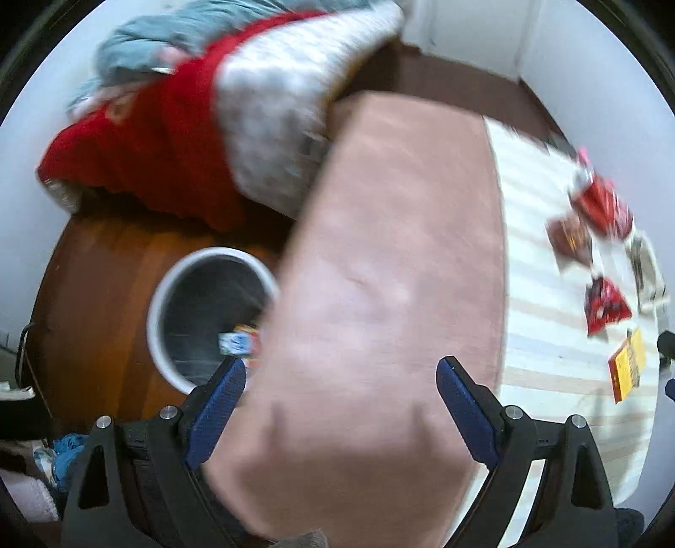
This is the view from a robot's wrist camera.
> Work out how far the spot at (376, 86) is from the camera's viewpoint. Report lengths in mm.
About 1129 millimetres
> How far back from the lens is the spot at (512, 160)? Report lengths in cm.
About 26.2 centimetres
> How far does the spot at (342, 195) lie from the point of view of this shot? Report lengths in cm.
About 23.7 centimetres
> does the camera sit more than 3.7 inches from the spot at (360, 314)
Yes
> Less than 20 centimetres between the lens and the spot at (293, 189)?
No
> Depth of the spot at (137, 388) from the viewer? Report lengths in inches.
About 22.2 inches
